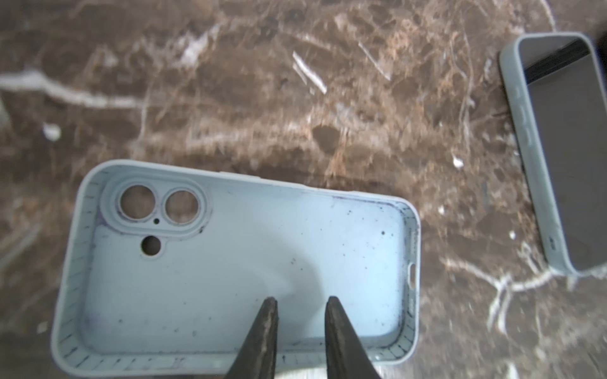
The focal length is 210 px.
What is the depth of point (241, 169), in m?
0.103
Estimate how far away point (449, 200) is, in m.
0.128
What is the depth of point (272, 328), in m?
0.078
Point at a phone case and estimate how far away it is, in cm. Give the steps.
Position in the image: (159, 313)
Endpoints: (63, 267), (419, 274)
Apparent span = sqrt((419 - 63)^2 + (274 - 267)^2) = 356 px
Real span ≈ 15.7 cm
Depth = focal length * real span / apparent span = 210 * 15.7 / 356 = 9.3 cm
